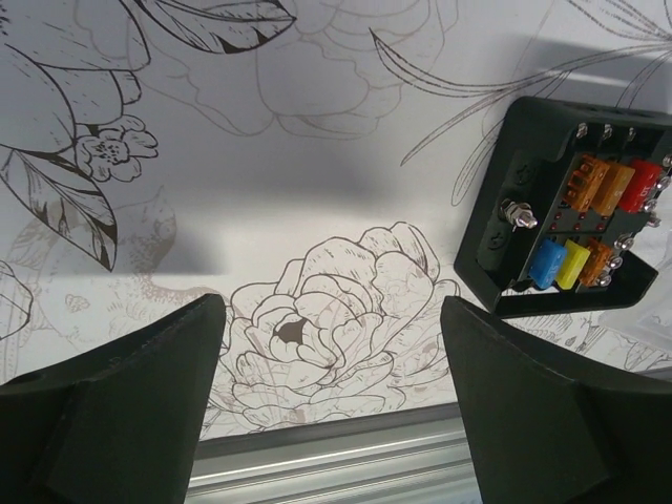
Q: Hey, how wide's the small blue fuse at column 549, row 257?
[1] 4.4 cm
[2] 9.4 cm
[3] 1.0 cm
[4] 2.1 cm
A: 3
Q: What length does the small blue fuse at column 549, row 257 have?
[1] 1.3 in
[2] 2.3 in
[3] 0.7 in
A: 3
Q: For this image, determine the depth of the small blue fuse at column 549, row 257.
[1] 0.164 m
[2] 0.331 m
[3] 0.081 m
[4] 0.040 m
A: 1
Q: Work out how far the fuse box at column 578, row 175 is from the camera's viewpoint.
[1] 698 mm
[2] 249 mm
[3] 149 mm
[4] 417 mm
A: 3
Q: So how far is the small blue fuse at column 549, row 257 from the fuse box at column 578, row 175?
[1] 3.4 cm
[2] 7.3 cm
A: 1
